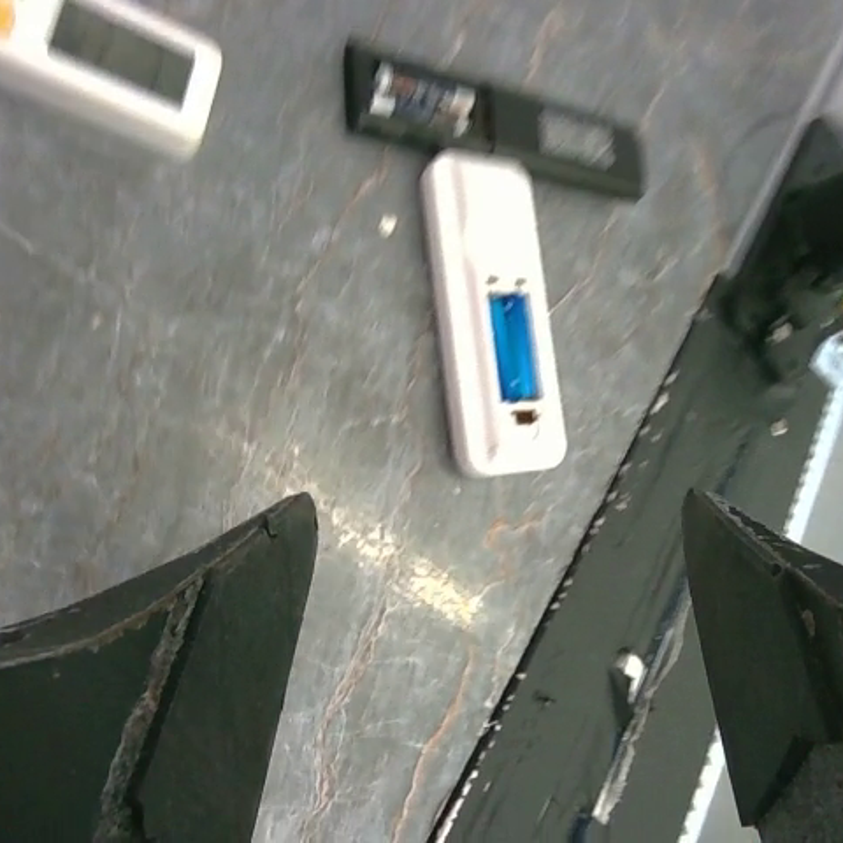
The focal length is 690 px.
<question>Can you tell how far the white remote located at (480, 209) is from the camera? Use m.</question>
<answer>0.279</answer>
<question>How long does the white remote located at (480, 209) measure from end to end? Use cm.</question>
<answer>13.2</answer>
